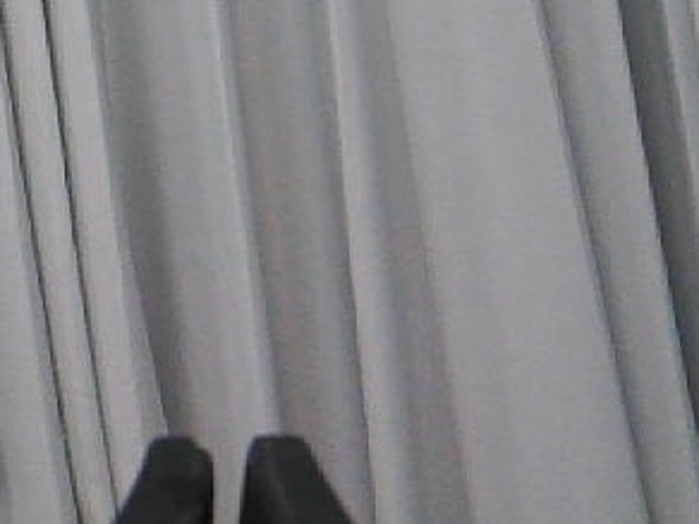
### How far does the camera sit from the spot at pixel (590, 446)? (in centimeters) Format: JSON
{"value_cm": 93.4}

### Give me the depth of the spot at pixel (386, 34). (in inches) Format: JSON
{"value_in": 36.4}

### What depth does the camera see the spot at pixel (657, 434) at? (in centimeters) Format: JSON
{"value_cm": 98.0}

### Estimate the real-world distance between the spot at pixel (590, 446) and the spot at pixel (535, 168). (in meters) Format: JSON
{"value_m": 0.216}

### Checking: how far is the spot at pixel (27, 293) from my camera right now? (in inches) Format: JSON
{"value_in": 29.7}

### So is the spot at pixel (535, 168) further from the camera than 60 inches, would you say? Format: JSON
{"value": false}

